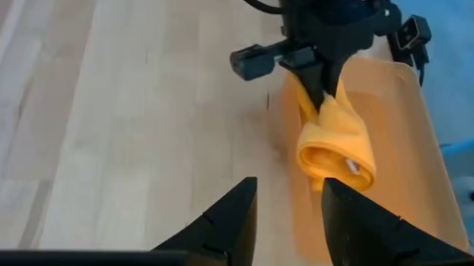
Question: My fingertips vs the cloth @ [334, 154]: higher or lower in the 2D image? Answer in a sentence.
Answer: The fingertips are lower in the 2D image.

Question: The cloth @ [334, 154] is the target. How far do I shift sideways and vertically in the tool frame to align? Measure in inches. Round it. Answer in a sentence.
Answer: The gripper should go 3 in to the right and 3 in down.

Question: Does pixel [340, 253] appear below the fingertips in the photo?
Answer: Yes.

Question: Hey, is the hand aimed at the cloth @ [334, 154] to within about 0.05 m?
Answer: No

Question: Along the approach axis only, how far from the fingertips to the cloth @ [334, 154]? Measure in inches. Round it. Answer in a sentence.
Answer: Depth-wise, along the approach, the cloth @ [334, 154] lies in front of the fingers by 9 in.

